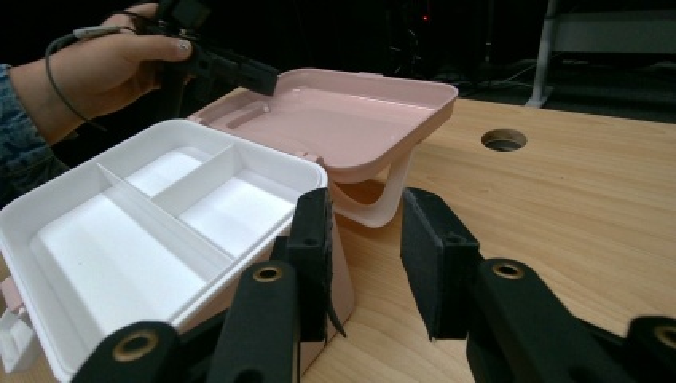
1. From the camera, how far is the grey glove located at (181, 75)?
not in frame
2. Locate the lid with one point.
(351, 112)
